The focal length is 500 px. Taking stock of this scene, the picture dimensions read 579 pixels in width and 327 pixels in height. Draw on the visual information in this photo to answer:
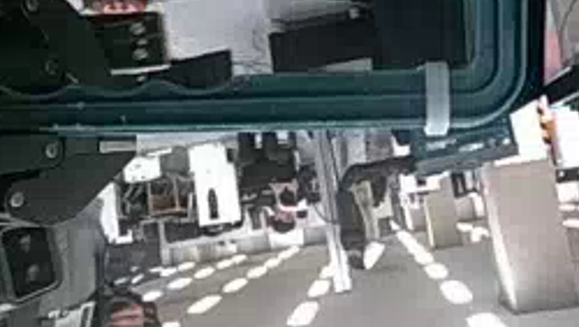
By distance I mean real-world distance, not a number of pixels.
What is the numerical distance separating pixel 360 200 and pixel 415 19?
3.345 ft

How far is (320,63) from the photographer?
8.860 ft

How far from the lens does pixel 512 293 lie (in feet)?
19.05

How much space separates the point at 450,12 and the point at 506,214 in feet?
13.90

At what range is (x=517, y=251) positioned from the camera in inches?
227.98

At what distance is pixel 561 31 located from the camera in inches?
81.20

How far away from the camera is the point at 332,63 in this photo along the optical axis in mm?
2698

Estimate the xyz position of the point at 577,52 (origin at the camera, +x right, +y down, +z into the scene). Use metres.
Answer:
(1.199, -0.461, 1.952)

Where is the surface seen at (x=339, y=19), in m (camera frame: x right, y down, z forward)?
(0.284, -0.814, 2.783)

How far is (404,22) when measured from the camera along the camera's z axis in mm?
2257

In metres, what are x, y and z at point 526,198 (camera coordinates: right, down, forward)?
(2.822, 0.419, 5.757)

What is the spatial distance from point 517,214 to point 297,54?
4.24 m

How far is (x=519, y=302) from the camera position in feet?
19.01

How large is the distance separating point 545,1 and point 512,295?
14.780ft

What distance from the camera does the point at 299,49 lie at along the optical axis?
2703 millimetres

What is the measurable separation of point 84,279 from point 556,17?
6.852 feet

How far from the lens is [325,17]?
9.188 ft
